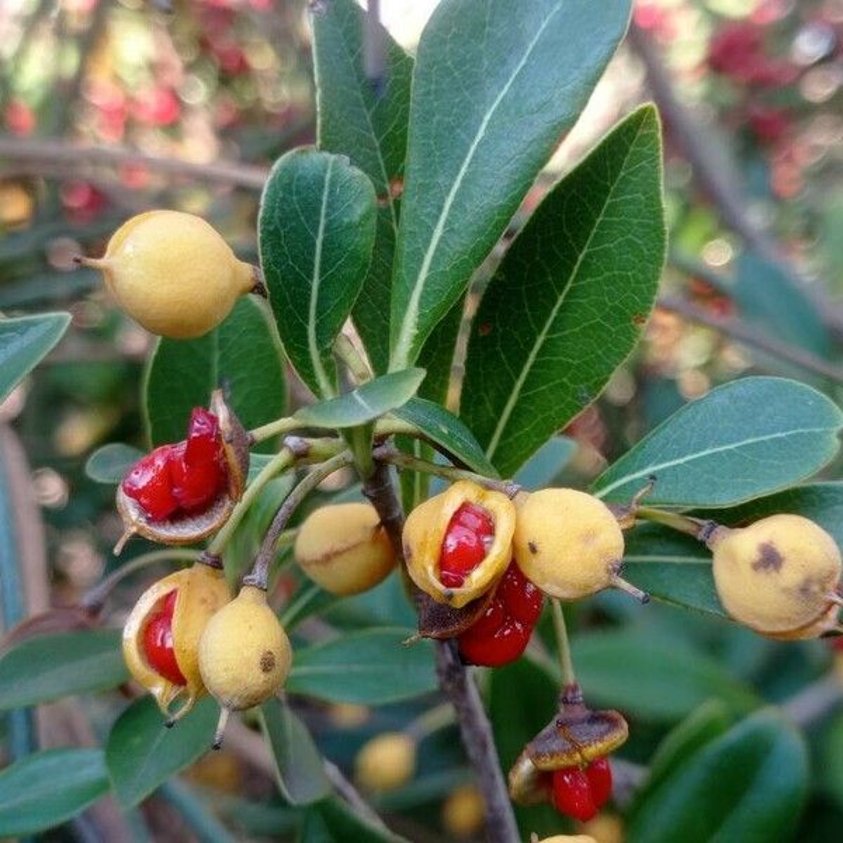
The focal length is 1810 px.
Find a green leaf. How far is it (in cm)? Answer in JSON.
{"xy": [569, 297], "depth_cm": 18.3}
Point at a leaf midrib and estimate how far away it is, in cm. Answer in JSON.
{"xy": [557, 306], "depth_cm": 18.4}
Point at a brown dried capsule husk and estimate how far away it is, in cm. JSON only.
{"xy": [214, 510], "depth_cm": 15.6}
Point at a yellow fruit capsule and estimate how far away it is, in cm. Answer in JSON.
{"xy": [173, 273], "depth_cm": 15.5}
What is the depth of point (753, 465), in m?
0.168
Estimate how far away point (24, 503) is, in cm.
24.2
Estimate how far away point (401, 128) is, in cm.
18.1
